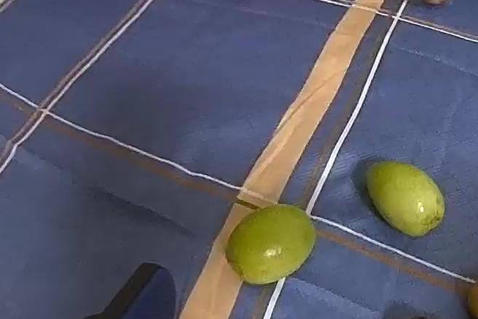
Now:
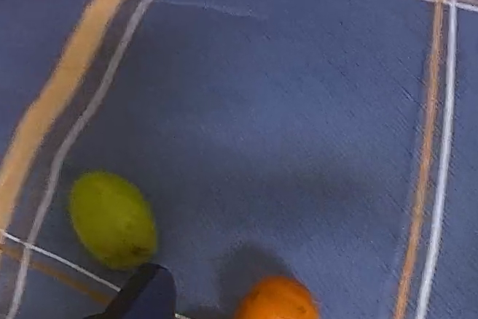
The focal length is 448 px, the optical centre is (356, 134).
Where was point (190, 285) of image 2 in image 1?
[460, 251]
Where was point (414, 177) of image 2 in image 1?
out of view
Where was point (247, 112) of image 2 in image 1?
out of view
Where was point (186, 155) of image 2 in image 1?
[445, 163]
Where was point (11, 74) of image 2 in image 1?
[256, 75]
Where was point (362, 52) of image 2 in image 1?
out of view
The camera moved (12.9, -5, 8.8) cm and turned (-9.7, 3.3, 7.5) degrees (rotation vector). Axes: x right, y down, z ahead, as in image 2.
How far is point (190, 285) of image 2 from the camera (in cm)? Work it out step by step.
Match in image 1: (460, 251)
Lens distortion: too large to triangulate
Depth by eye ≈ 18.5 cm
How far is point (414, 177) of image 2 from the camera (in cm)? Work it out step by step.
Match in image 1: out of view, so can't triangulate
Depth by eye ≈ 21.9 cm
